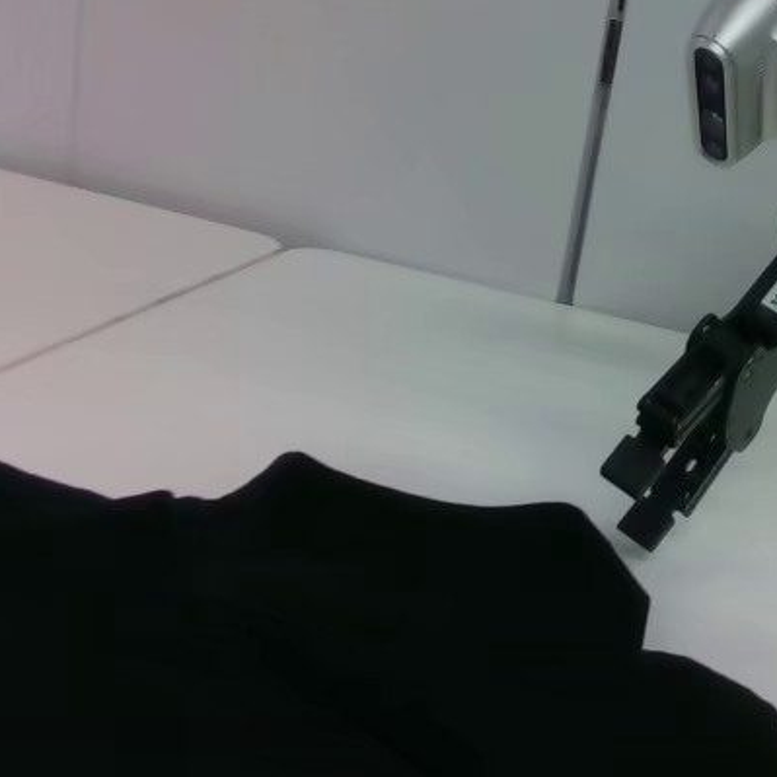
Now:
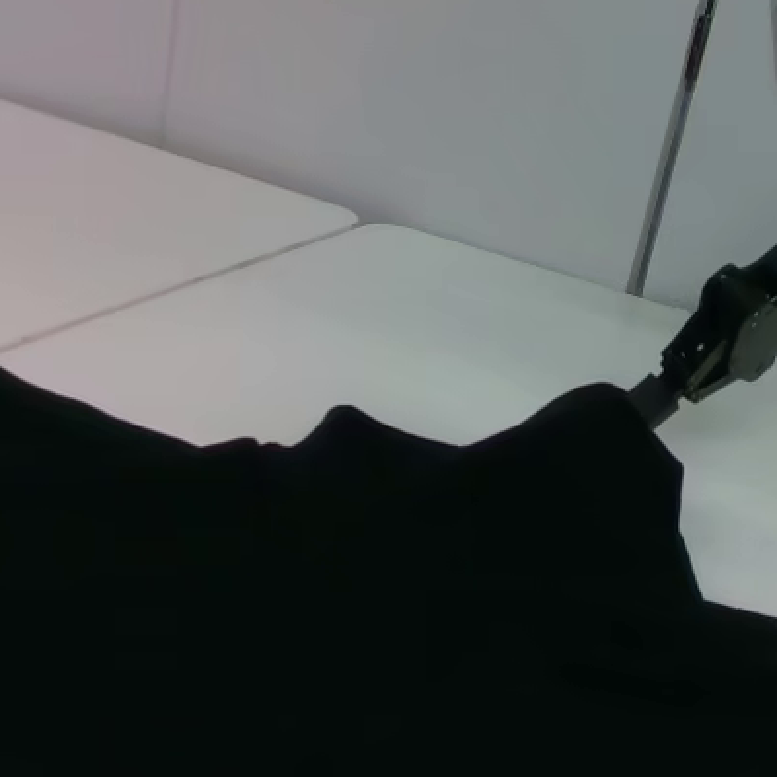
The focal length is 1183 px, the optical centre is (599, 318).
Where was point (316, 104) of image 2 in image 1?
[228, 129]
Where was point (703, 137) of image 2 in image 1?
[624, 141]
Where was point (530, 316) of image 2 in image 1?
[460, 334]
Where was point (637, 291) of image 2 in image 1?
[568, 299]
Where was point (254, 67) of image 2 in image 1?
[160, 95]
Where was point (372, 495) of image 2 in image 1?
[298, 538]
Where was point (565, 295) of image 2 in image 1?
[495, 308]
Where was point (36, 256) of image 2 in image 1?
out of view
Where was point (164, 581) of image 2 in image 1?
[78, 649]
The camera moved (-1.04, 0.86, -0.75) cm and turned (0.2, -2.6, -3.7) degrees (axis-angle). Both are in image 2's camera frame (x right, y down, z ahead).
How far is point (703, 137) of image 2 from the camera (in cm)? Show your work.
Match in image 1: (624, 141)
Lens distortion: small
Corrected for the turn = (624, 141) rotated by (-0.2, 2.6, 3.7) degrees = (689, 149)
Disparity in x = 689 − 703 = -14 px
Pixels from centre = 689 − 599 = 90 px
Depth = (focal length × move right − pixels from centre × move ahead) ÷ disparity = (1183 × (-1.04) − 90 × (-0.75)) ÷ (-14) = (-1230.32 − (-67.5)) ÷ (-14) = -1162.82 ÷ (-14) = 83.1 cm
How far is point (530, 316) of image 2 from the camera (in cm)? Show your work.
Match in image 1: (460, 334)
Lens distortion: small
Corrected for the turn = (460, 334) rotated by (-0.2, 2.6, 3.7) degrees = (513, 331)
Disparity in x = 513 − 530 = -17 px
Pixels from centre = 513 − 599 = -86 px
Depth = (focal length × move right − pixels from centre × move ahead) ÷ disparity = (1183 × (-1.04) − (-86) × (-0.75)) ÷ (-17) = (-1230.32 − 64.5) ÷ (-17) = -1294.82 ÷ (-17) = 76.2 cm
